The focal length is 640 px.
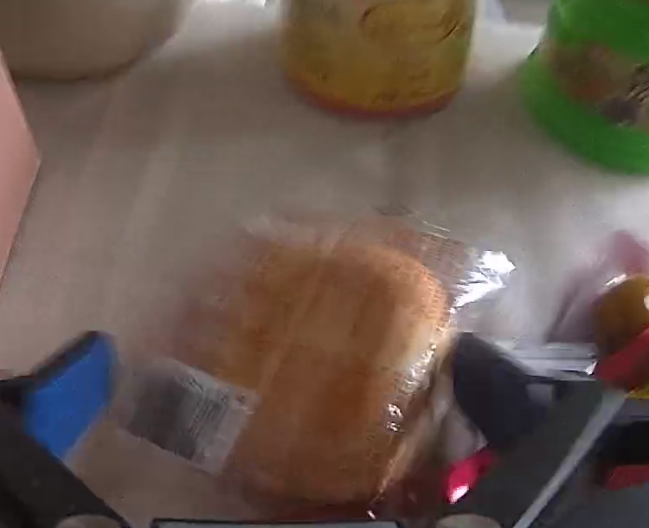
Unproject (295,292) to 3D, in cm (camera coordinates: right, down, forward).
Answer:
(-0.6, 0.6, 13.8)

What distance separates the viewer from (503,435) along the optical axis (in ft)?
0.35

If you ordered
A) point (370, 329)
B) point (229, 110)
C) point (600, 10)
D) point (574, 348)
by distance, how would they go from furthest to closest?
point (229, 110)
point (600, 10)
point (574, 348)
point (370, 329)

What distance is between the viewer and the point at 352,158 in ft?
0.75

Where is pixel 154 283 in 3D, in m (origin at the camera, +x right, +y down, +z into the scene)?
(-0.052, 0.007, 0.195)

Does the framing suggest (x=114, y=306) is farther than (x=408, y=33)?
No

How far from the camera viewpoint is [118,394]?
167mm

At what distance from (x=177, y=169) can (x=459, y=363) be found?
5.31 inches

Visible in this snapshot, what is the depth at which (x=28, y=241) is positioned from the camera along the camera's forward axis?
0.658 ft

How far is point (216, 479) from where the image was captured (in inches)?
6.19

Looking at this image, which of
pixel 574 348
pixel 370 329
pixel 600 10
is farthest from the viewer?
pixel 600 10

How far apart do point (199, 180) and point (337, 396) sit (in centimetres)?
12.0

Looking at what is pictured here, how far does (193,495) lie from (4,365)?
0.07 meters

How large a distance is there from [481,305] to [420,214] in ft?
0.13

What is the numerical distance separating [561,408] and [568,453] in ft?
0.04

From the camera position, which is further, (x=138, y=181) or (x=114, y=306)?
(x=138, y=181)

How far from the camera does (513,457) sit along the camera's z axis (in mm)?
73

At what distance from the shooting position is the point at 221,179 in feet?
0.72

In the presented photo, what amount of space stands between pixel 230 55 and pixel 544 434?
8.84 inches

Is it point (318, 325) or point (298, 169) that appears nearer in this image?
point (318, 325)

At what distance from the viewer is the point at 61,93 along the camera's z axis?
0.24 metres

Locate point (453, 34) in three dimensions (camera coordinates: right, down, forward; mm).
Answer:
(48, -83, 223)

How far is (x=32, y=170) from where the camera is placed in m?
0.21
